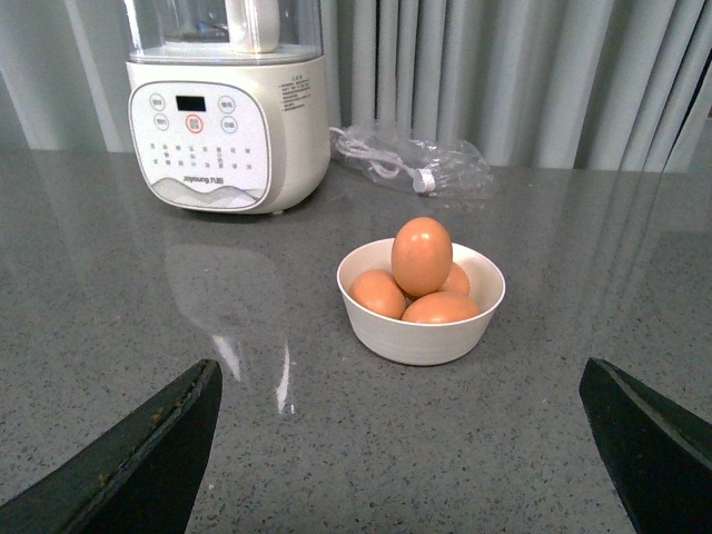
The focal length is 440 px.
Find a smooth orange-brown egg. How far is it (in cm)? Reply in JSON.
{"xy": [443, 306], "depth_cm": 29.0}
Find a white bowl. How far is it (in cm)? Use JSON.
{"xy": [412, 344], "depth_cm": 28.2}
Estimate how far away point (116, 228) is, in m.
0.493
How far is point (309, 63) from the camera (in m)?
0.460
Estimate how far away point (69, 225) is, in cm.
50.3
